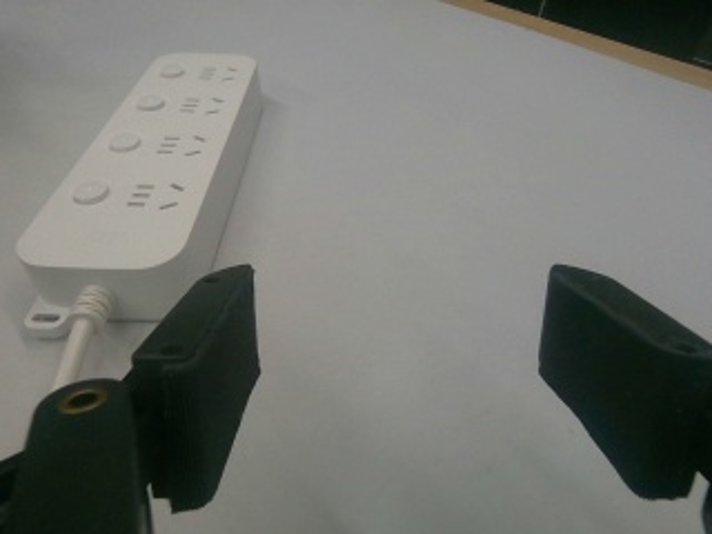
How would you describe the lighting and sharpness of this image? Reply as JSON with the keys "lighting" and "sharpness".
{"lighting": "dim", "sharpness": "slightly soft"}
Between pixel (199, 455) and the power strip at (150, 163), which is further from where the shot was taken?
the power strip at (150, 163)
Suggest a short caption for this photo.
Open gripper near a white power strip
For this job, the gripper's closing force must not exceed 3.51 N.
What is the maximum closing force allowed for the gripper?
3.51 N
how far apart the power strip at (150, 163) and pixel (423, 125)
Round it. Write numbers in words.
eighteen centimetres
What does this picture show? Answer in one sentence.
A white power strip lies on a pale surface, with the two dark jaws of an open gripper in the foreground.
